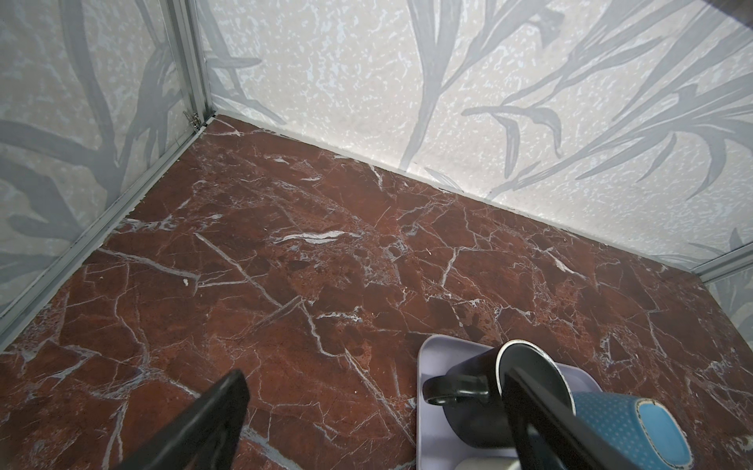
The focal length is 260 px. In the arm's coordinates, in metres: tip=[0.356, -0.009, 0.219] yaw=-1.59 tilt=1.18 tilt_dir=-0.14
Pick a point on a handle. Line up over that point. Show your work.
Handle: pixel (443, 389)
Going straight down, the gripper lands at: (309, 440)
Gap right in the picture ≈ 0.105 m
Gap up in the picture ≈ 0.030 m
Picture right, in the arm's axes = (cos(yaw), sin(yaw)) = (cos(-1.59), sin(-1.59)) = (-0.019, -1.000)
Picture up, in the arm's axes = (-sin(yaw), cos(yaw)) = (1.000, -0.019)
Move = gap right × picture right + gap up × picture up = 0.105 × (-0.019, -1.000) + 0.030 × (1.000, -0.019) = (0.028, -0.106) m
Goal = tip + move = (0.356, -0.009) + (0.028, -0.106) = (0.384, -0.115) m
Distance to move = √(0.028² + (-0.106)²) = 0.110 m
Lined up already (within 0.02 m)? 0.110 ≥ 0.02, so no
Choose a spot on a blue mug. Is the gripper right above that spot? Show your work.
Blue mug: pixel (631, 422)
Going straight down, the gripper lands at: (309, 440)
Gap right in the picture ≈ 0.280 m
Gap up in the picture ≈ 0.008 m
Picture right, in the arm's axes = (cos(yaw), sin(yaw)) = (cos(-1.59), sin(-1.59)) = (-0.019, -1.000)
Picture up, in the arm's axes = (-sin(yaw), cos(yaw)) = (1.000, -0.019)
Move = gap right × picture right + gap up × picture up = 0.280 × (-0.019, -1.000) + 0.008 × (1.000, -0.019) = (0.003, -0.280) m
Goal = tip + move = (0.356, -0.009) + (0.003, -0.280) = (0.359, -0.289) m
Distance to move = √(0.003² + (-0.280)²) = 0.280 m
Lined up (within 0.02 m)? 0.280 ≥ 0.02, so no
